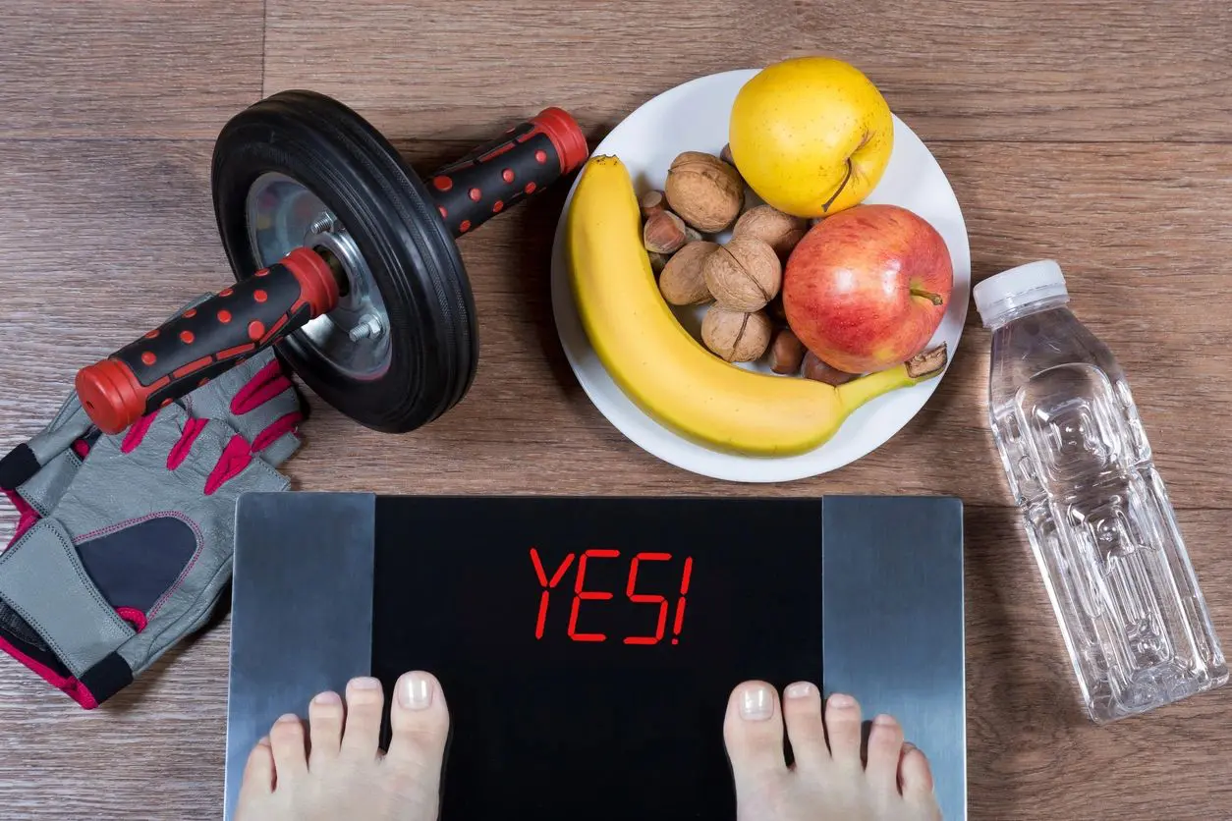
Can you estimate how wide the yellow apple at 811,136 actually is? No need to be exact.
7 cm
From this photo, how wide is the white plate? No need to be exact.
19 cm
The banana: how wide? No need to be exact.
4 cm
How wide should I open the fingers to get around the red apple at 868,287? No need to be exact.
7 cm
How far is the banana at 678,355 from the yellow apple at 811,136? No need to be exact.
11 cm
